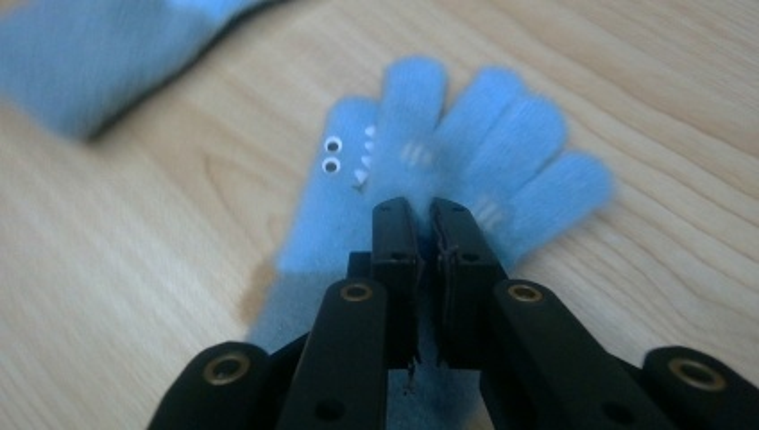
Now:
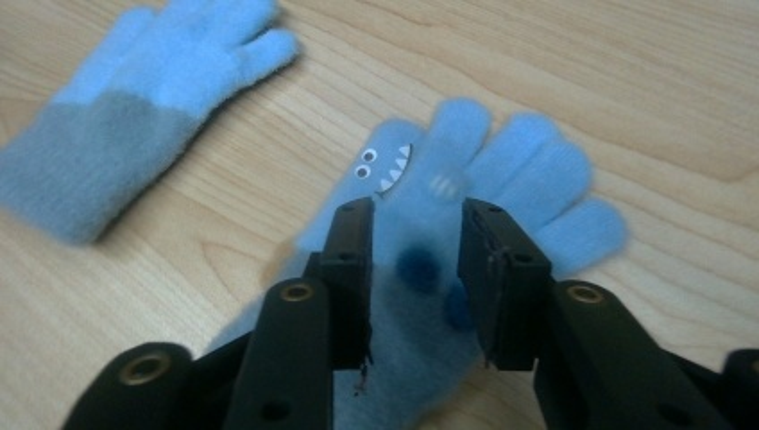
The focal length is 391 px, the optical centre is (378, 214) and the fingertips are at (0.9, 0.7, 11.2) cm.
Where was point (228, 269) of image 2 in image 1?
[231, 189]
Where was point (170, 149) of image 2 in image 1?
[184, 49]
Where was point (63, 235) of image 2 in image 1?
[52, 121]
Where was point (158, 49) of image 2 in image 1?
out of view
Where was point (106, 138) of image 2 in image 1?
[113, 23]
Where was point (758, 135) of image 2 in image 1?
out of view
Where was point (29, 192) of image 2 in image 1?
[20, 65]
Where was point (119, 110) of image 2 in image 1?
[130, 1]
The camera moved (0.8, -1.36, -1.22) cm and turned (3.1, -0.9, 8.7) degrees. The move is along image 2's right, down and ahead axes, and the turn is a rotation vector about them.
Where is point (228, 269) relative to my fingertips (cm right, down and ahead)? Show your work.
In image 1: (231, 189)
Lens distortion: small
With the camera's turn undone = (231, 189) rotated by (-3.1, 0.9, -8.7) degrees = (238, 232)
Parallax in y = 232 - 269 = -37 px
Pixels from centre = 232 - 214 = 18 px
Depth = (focal length * move down - pixels from centre * move ahead) / parallax = (391 * (-1.36) - 18 * (-1.22)) / (-37) = (-531.76 - (-21.96)) / (-37) = -509.8 / (-37) = 13.8 cm
Right of the camera = (x - centre x) * depth / focal length = (228 - 378) * 13.8 / 391 = -5.3 cm
Down from the camera = (y - centre y) * depth / focal length = (269 - 214) * 13.8 / 391 = 1.9 cm
From the fingertips = (right, down, depth) - fingertips = (-5.3, 1.9, 13.8) - (0.9, 0.7, 11.2) = (-6.2, 1.2, 2.6) cm
Would the fingertips close on that exact spot? no
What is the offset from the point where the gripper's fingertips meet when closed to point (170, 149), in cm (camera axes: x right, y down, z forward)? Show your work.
In image 1: (184, 49)
Lens distortion: small
With the camera's turn undone = (184, 49) rotated by (-3.1, 0.9, -8.7) degrees = (175, 104)
Parallax in y = 104 - 149 = -45 px
Pixels from centre = 104 - 214 = -110 px
Depth = (focal length * move down - pixels from centre * move ahead) / parallax = (391 * (-1.36) - (-110) * (-1.22)) / (-45) = (-531.76 - 134.2) / (-45) = -665.96 / (-45) = 14.8 cm
Right of the camera = (x - centre x) * depth / focal length = (170 - 378) * 14.8 / 391 = -7.9 cm
Down from the camera = (y - centre y) * depth / focal length = (149 - 214) * 14.8 / 391 = -2.5 cm
From the fingertips = (right, down, depth) - fingertips = (-7.9, -2.5, 14.8) - (0.9, 0.7, 11.2) = (-8.8, -3.2, 3.6) cm
Would the fingertips close on that exact spot? no
